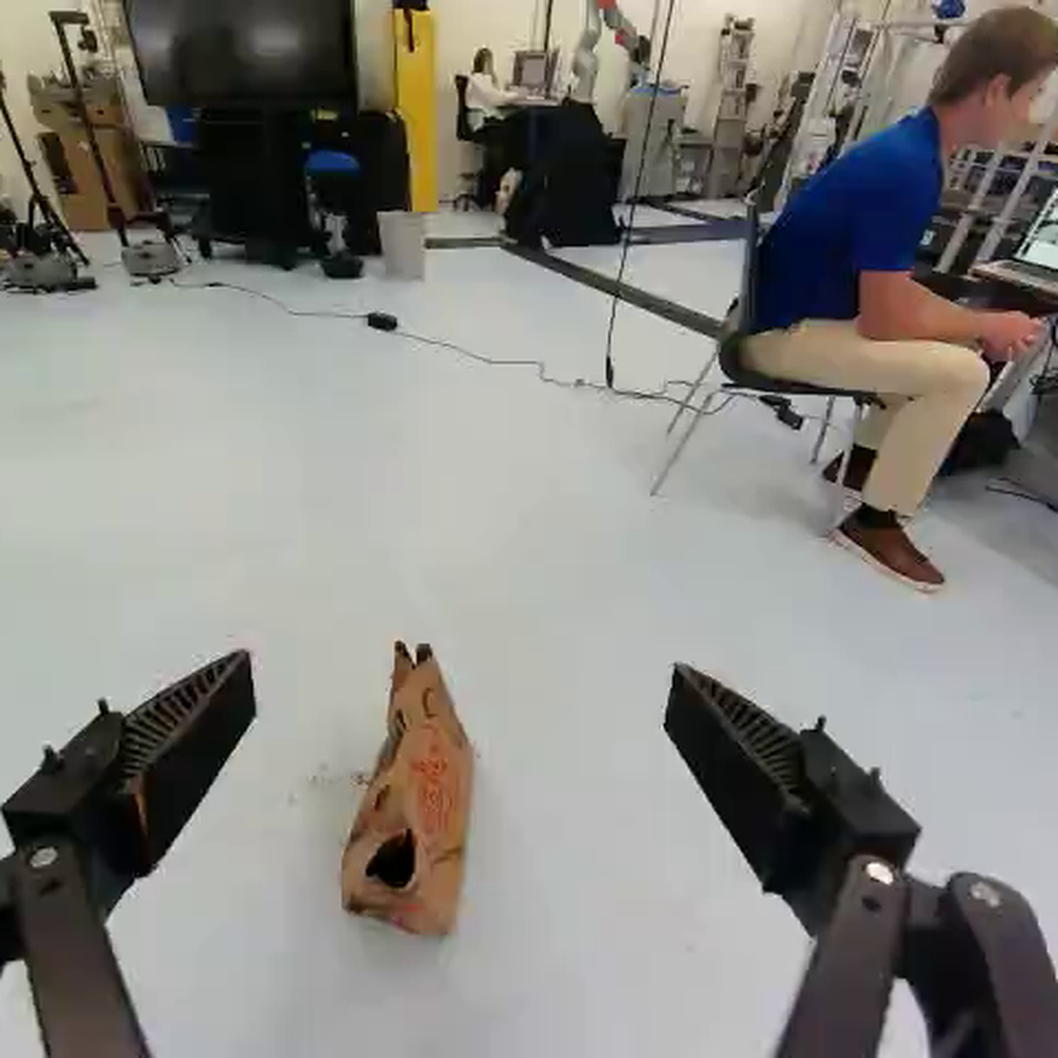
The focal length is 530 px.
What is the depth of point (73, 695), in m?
1.151
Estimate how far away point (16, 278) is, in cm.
351.1
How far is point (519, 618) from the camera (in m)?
1.354
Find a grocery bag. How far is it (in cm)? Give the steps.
Position in the image: (433, 794)
Endpoints: (396, 926), (426, 645)
Size in pixels = sqrt((426 - 396)^2 + (926 - 645)^2) = 283 px
Real size: about 42.7 cm
Depth = focal length * real size / size in pixels = 530 * 42.7 / 283 = 80.0 cm
